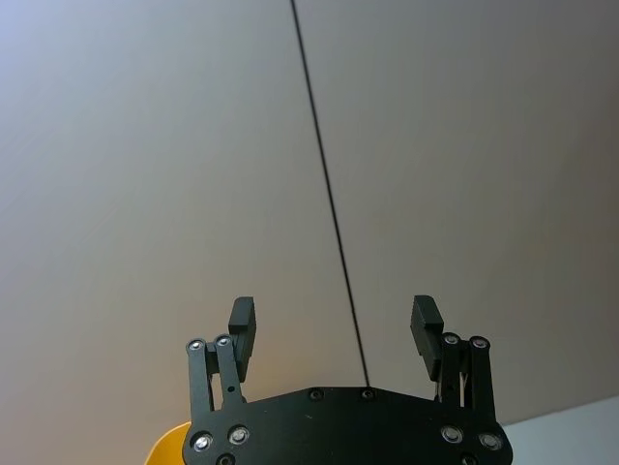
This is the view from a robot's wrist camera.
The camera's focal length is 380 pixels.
### Say the depth of the point at x=512, y=117.
1: 95.0 centimeters
2: 62.5 centimeters
3: 41.2 centimeters
3

### Say the depth of the point at x=592, y=160.
1: 74.3 centimeters
2: 42.9 centimeters
3: 24.8 centimeters
4: 128.7 centimeters
2

### Say the depth of the point at x=430, y=202.
1: 42.2 centimeters
2: 20.5 centimeters
3: 9.9 centimeters
4: 86.9 centimeters
1

### Say the depth of the point at x=413, y=249.
1: 87.2 centimeters
2: 43.0 centimeters
2

### Say the depth of the point at x=202, y=199.
1: 85.6 centimeters
2: 39.9 centimeters
2

### Say the depth of the point at x=459, y=331.
1: 73.5 centimeters
2: 45.5 centimeters
2

### Compute the depth of the point at x=590, y=17 in camera coordinates.
1: 23.2 centimeters
2: 39.9 centimeters
3: 13.5 centimeters
2

### How far from the point at x=459, y=331 is the point at x=413, y=249?
1: 17.2 centimeters
2: 8.5 centimeters
3: 24.4 centimeters
4: 12.1 centimeters
4

